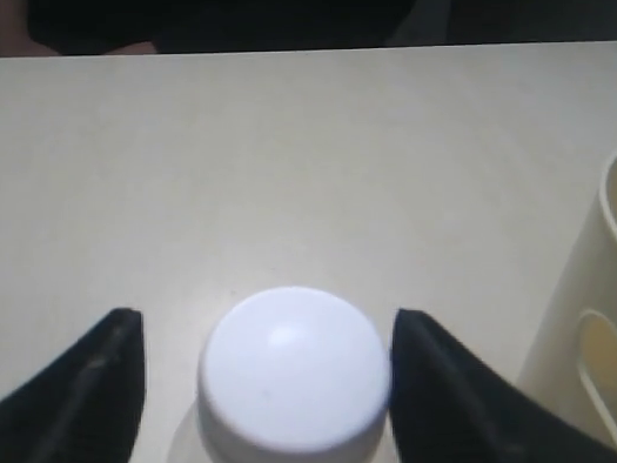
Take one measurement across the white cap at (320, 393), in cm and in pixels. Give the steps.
Actual span ≈ 3.7 cm
Endpoints: (198, 393), (389, 393)
Apparent span = 389 - 198 = 191 px
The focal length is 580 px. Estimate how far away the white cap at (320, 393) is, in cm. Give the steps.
Depth = focal length × actual span / apparent span = 580 × 3.7 / 191 = 11.2 cm
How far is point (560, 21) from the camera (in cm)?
121.2
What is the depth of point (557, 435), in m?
0.07
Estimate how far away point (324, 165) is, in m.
0.41
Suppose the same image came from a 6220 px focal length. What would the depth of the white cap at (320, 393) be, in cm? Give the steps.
Depth = focal length × actual span / apparent span = 6220 × 3.7 / 191 = 120.5 cm
